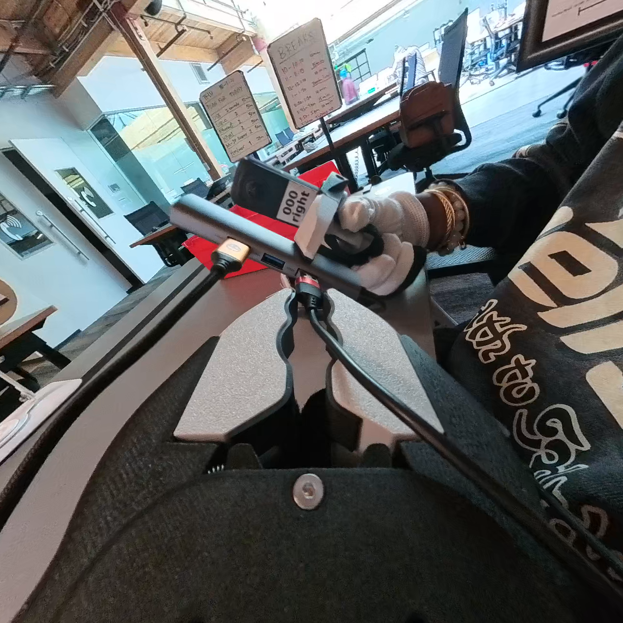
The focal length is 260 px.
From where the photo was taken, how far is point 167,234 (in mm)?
2373

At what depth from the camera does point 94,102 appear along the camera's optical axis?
4116 mm

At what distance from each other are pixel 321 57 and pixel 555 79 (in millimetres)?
3836

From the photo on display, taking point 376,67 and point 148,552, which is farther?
point 376,67

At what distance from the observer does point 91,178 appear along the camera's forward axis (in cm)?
438.4

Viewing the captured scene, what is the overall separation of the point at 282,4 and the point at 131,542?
7.170 meters

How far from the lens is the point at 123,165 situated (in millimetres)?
4798

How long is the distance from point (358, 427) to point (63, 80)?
6500mm

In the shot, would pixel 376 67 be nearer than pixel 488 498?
No

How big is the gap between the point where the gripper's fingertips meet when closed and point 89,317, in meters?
5.215

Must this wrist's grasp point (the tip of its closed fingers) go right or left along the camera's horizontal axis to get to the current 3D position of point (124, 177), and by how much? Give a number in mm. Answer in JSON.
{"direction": "left", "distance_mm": 3531}

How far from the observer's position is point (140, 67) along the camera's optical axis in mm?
4852

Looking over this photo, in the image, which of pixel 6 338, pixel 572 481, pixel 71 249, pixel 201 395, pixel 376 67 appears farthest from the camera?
pixel 376 67

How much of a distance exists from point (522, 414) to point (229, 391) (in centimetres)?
18.1

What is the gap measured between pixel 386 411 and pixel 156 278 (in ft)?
17.547

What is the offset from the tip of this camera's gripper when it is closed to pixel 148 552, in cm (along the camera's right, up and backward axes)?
(-2.6, -4.9, 10.1)

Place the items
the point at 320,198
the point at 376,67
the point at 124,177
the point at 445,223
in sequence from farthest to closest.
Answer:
the point at 124,177 > the point at 376,67 > the point at 445,223 > the point at 320,198

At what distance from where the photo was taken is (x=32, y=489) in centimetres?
28.8

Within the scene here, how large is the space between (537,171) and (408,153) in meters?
1.956

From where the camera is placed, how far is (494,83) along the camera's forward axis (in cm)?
408.8

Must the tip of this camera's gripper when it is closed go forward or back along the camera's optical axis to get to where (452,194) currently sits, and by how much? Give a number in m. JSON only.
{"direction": "forward", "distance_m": 0.139}

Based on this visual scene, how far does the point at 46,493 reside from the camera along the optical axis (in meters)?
0.272

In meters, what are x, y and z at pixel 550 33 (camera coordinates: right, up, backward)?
(0.316, 0.366, -0.345)

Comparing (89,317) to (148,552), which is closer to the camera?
(148,552)

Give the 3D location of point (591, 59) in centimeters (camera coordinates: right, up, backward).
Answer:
(192.6, 173.4, -179.7)

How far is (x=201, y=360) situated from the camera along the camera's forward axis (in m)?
0.084

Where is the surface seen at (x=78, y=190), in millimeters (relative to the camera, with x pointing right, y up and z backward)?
(-3692, 1912, -4145)
